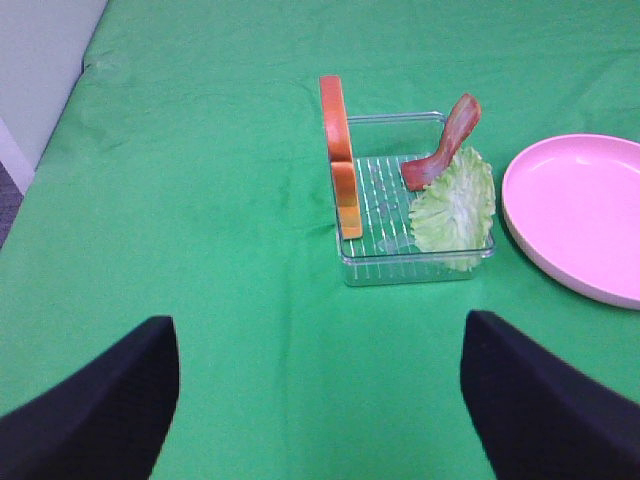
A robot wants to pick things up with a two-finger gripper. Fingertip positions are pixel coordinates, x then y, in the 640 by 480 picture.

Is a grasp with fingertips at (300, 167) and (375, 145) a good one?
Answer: Yes

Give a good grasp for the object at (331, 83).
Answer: [[309, 145], [357, 137]]

